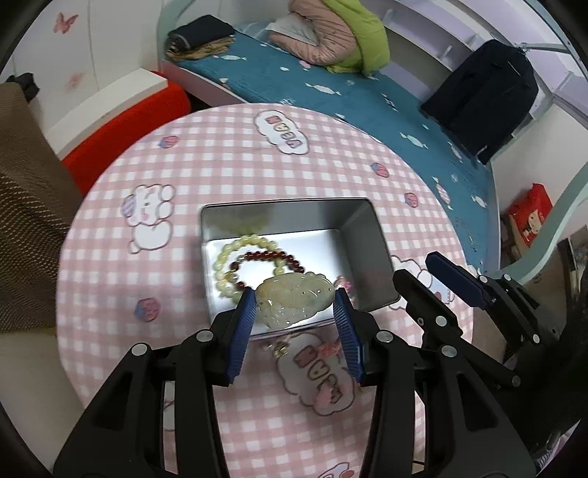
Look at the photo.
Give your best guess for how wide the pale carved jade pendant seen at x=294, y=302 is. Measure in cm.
About 2.6 cm.
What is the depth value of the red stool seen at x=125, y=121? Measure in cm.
About 65.8 cm.
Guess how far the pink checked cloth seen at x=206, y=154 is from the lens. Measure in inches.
About 9.5 in.
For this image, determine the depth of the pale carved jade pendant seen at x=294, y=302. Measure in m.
About 0.110 m.
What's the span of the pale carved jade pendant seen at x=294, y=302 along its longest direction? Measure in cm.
About 4.0 cm.
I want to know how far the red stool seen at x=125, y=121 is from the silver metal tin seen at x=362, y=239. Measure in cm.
About 102.2 cm.
